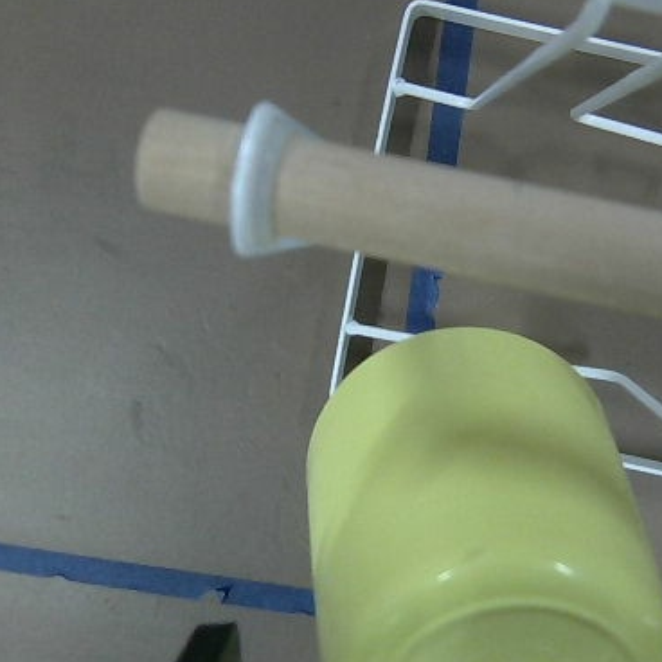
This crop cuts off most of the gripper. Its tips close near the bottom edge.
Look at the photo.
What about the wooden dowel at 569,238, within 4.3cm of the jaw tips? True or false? False
